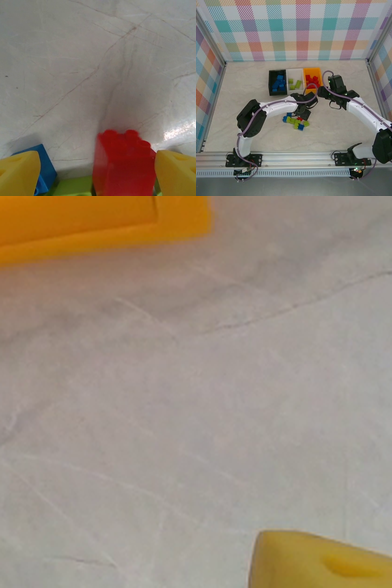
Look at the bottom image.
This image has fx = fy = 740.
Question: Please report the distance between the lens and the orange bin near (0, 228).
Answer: 22.5 centimeters

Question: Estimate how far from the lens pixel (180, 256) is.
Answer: 25.8 centimeters

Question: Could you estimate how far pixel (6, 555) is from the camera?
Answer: 25.5 centimeters

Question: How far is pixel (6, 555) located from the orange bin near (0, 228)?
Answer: 11.3 centimeters

